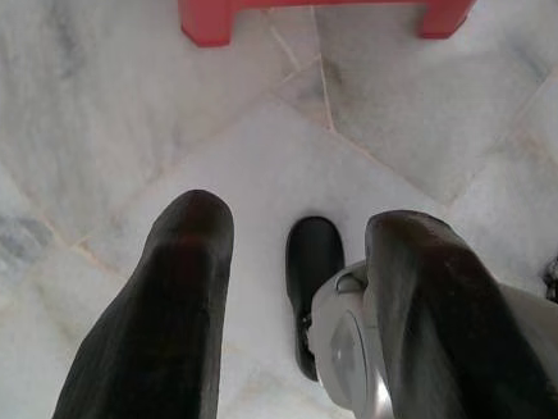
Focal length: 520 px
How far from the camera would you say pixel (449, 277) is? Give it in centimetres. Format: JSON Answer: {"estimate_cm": 7.2}
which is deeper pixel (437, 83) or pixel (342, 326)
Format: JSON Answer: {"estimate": "pixel (437, 83)"}
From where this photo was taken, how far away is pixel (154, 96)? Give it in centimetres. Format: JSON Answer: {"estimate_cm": 63.8}
